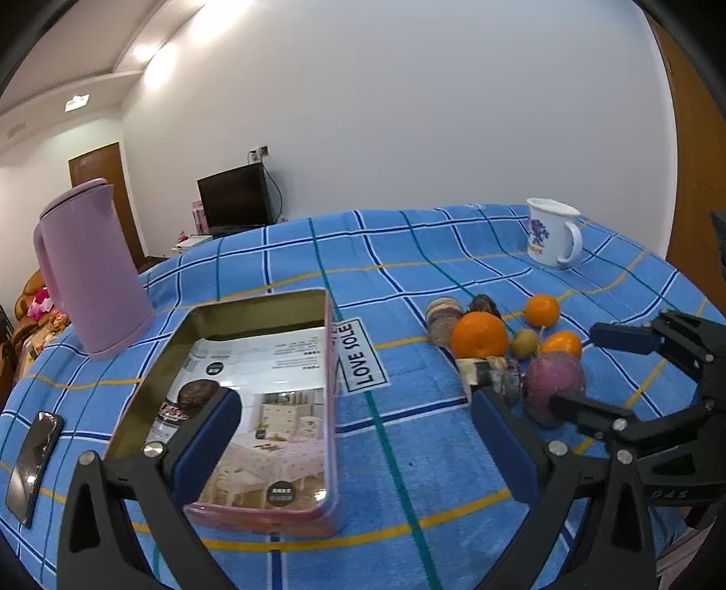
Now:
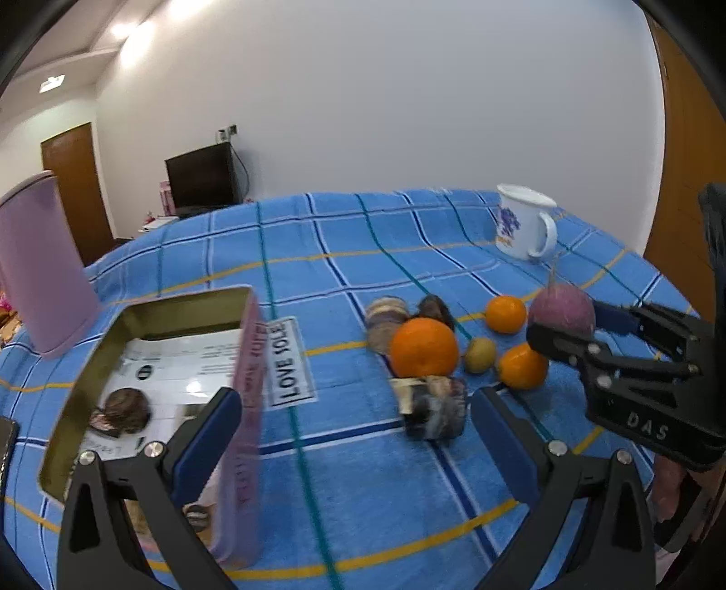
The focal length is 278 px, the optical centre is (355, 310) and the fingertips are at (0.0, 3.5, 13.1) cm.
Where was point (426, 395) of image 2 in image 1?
[487, 369]
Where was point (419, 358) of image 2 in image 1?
[477, 343]
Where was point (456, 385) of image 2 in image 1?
[510, 361]
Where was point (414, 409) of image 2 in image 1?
[478, 380]
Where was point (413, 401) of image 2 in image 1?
[478, 375]
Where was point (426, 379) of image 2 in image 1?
[486, 358]
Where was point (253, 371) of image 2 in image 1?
[332, 363]
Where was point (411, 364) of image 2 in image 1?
[471, 349]
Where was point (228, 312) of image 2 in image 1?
[299, 313]
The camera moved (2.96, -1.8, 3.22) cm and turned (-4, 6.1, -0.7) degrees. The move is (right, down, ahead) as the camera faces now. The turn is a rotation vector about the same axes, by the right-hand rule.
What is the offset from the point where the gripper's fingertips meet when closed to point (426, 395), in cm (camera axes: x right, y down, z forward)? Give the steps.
Match in image 1: (487, 369)
Lens distortion: large, but it mostly cancels out here
Corrected for the turn = (487, 369) rotated by (4, -6.1, 0.7) degrees = (450, 348)
Parallax in y = 348 - 395 = -47 px
Pixels from centre = 348 - 310 = 38 px
Depth = (focal length * move down - pixels from centre * move ahead) / parallax = (278 * (-1.8) - 38 * 3.22) / (-47) = (-500.4 - 122.36) / (-47) = -622.76 / (-47) = 13.3 cm
Right of the camera: about 3.6 cm
Down from the camera: about 4.3 cm
Offset = (right, down, depth) - fingertips = (3.6, 4.3, 13.3) - (0.0, 3.5, 13.1) = (3.6, 0.8, 0.2) cm
Is that point where the fingertips would close? maybe
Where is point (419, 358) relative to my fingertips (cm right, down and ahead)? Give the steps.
Match in image 1: (477, 343)
Lens distortion: small
Corrected for the turn = (477, 343) rotated by (4, -6.1, 0.7) degrees = (442, 324)
Parallax in y = 324 - 358 = -34 px
Pixels from centre = 324 - 310 = 14 px
Depth = (focal length * move down - pixels from centre * move ahead) / parallax = (278 * (-1.8) - 14 * 3.22) / (-34) = (-500.4 - 45.08) / (-34) = -545.48 / (-34) = 16.0 cm
Right of the camera = (x - centre x) * depth / focal length = (419 - 355) * 16.0 / 278 = 3.7 cm
Down from the camera = (y - centre y) * depth / focal length = (358 - 310) * 16.0 / 278 = 2.8 cm
Offset = (right, down, depth) - fingertips = (3.7, 2.8, 16.0) - (0.0, 3.5, 13.1) = (3.7, -0.7, 2.9) cm
Is that point where the fingertips would close? no
